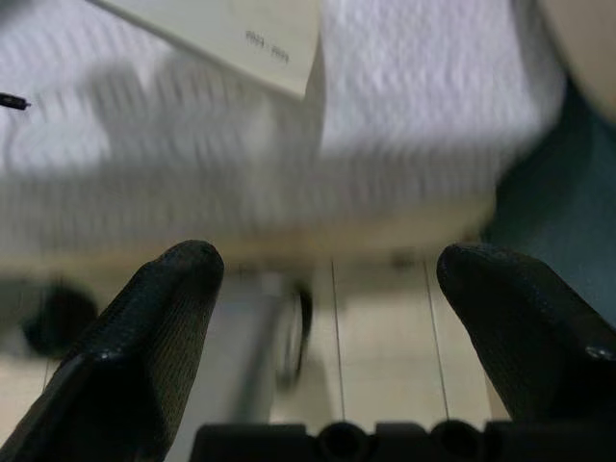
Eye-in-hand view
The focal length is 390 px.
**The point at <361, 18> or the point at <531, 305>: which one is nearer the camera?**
The closer one is the point at <531, 305>.

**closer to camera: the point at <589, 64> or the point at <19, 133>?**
The point at <589, 64>.

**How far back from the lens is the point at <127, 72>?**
Its depth is about 0.374 metres.

